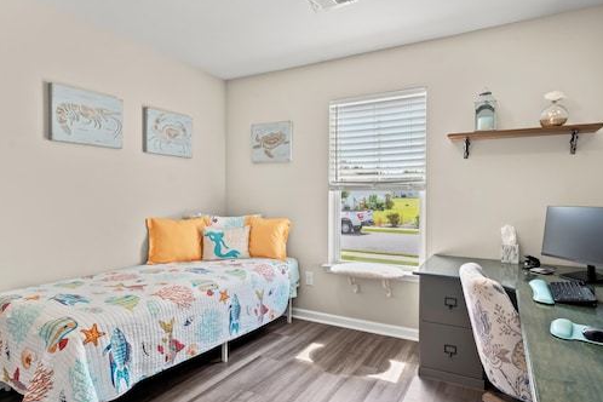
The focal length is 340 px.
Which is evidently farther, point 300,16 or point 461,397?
point 300,16

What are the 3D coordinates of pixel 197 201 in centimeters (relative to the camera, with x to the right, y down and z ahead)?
(-109, 0, 375)

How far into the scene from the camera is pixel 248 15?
2565 mm

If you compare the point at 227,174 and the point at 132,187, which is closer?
the point at 132,187

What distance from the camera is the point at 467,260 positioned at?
8.43 ft

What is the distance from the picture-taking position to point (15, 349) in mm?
1963

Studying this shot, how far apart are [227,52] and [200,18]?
608 millimetres

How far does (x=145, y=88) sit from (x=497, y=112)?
3.03 m

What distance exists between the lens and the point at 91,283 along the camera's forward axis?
2516 mm

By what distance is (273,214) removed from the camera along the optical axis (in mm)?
3723

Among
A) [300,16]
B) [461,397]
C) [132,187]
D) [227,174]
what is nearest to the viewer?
[461,397]

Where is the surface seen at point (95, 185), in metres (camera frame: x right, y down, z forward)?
(-1.63, -0.12, 2.87)

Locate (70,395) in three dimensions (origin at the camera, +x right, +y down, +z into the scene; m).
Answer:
(-1.05, 0.89, 1.68)

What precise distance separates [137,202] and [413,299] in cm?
259

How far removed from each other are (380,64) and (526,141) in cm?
139

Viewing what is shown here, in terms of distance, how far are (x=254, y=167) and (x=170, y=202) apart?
95 cm

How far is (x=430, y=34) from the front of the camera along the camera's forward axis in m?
2.73

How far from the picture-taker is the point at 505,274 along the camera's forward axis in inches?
83.7

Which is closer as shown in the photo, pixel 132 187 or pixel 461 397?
pixel 461 397

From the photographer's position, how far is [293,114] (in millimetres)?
3577

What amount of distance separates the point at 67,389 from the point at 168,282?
35.3 inches

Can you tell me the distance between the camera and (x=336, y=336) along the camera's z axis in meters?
3.10

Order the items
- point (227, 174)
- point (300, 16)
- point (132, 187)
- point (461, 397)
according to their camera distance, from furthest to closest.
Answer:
point (227, 174) > point (132, 187) > point (300, 16) > point (461, 397)
